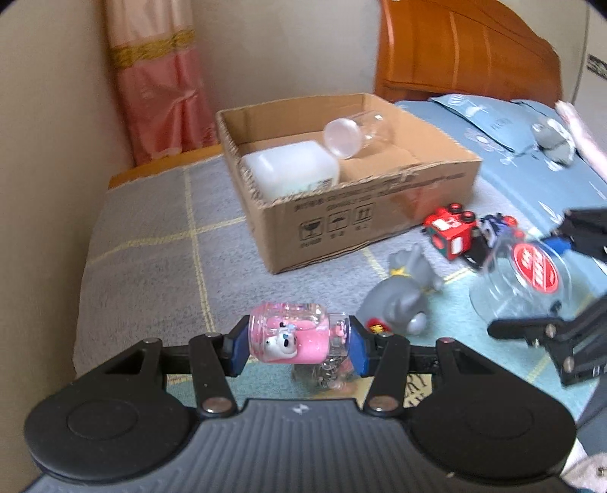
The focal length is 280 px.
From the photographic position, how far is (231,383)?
0.182 metres

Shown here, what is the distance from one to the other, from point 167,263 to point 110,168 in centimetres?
42.2

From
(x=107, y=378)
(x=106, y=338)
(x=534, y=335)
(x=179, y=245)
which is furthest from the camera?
(x=179, y=245)

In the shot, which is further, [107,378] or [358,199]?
[358,199]

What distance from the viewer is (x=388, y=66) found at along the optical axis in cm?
84.9

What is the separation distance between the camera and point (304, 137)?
411 millimetres

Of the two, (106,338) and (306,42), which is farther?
(306,42)

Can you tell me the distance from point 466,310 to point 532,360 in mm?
87

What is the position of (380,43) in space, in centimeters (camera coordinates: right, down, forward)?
(30.7, -81.0, 82.9)

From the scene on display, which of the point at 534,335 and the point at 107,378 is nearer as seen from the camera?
the point at 107,378

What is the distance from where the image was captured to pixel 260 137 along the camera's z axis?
39.7 centimetres

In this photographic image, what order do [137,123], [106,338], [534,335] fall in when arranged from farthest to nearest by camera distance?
1. [137,123]
2. [106,338]
3. [534,335]

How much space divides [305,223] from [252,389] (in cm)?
12.8

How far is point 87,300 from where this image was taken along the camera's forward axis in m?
0.215

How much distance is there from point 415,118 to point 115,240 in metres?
0.407

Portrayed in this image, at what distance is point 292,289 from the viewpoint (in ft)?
0.778

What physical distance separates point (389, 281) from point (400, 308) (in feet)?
0.074

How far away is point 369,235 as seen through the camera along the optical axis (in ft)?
0.856

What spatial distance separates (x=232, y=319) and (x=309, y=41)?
107.6cm

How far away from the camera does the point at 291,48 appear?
853 mm

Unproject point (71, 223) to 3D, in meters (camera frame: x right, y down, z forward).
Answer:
(-0.328, -0.045, 0.304)

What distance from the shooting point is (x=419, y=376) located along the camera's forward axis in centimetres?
18.3

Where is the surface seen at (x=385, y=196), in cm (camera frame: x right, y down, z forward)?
(7.2, -5.0, 22.9)
